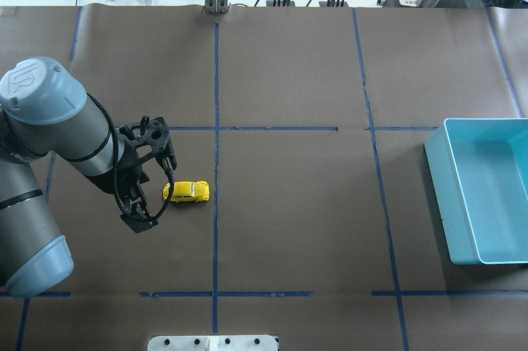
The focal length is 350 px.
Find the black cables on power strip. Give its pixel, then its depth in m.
(338, 1), 1.129 m
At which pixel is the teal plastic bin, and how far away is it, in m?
(488, 174), 0.853 m
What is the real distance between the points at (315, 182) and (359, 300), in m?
0.279
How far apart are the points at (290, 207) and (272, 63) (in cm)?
41.0
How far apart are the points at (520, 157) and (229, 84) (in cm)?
74.2
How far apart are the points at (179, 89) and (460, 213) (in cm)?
72.1
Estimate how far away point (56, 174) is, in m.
0.852
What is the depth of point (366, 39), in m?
1.002
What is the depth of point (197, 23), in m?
1.020
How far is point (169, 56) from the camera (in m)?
0.977
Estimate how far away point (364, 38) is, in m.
1.003
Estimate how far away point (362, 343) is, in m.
0.725
